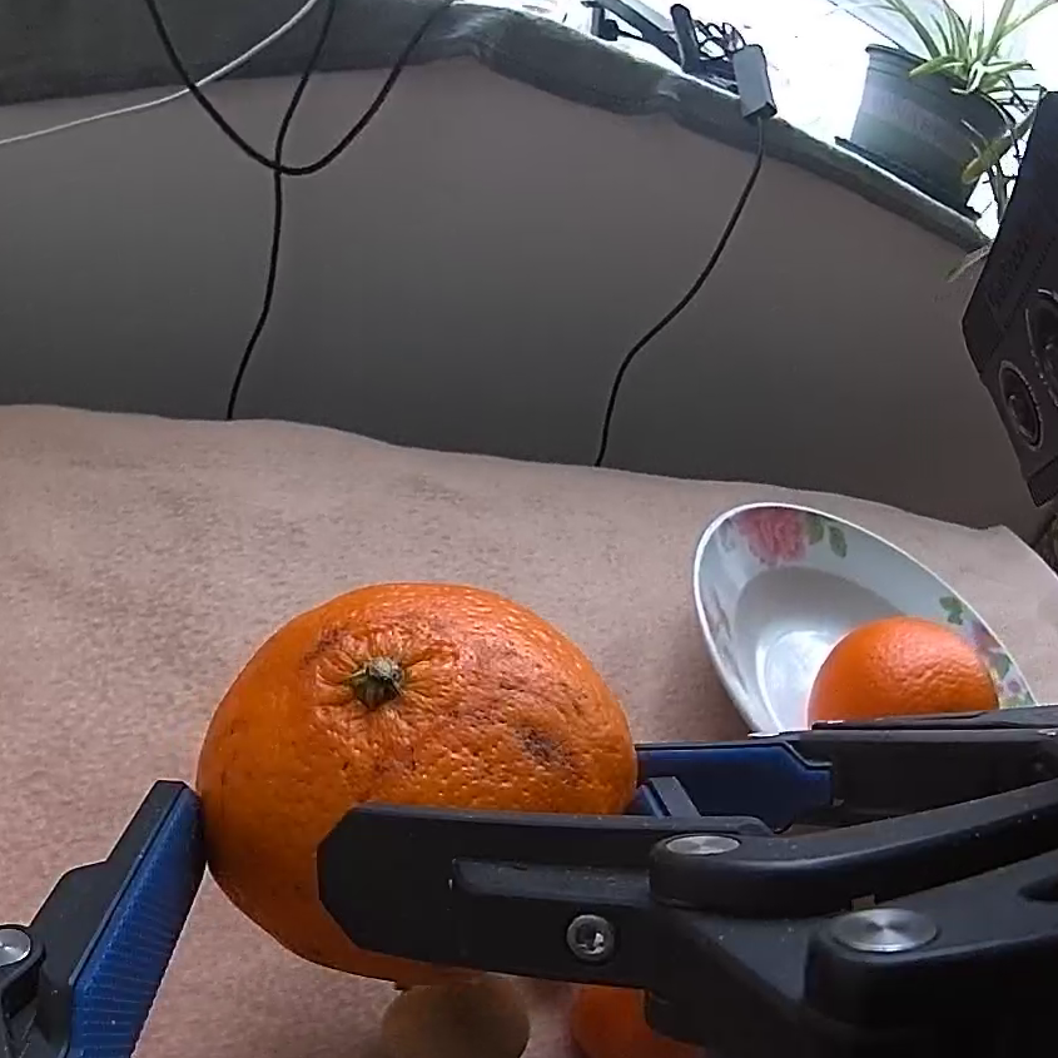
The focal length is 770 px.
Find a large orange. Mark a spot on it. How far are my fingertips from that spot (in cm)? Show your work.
Where the fingertips would meet: pixel (415, 791), depth ≈ 13.1 cm
Large orange: pixel (393, 694), depth ≈ 10.6 cm
Forward = object depth - fingertip depth = 10.6 - 13.1 = -2.5 cm
Right of the fingertips ≈ -0.3 cm
Down from the fingertips ≈ -2.0 cm
Distance = √(forward² + right² + down²) = √((-2.5)² + (-0.3)² + (-2.0)²) = 3.2 cm
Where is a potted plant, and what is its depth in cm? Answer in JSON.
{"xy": [949, 105], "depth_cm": 40.6}
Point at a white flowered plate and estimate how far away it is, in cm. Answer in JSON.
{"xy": [783, 575], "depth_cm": 29.4}
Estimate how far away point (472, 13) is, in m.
0.32
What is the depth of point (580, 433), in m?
0.50
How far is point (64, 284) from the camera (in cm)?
37.8
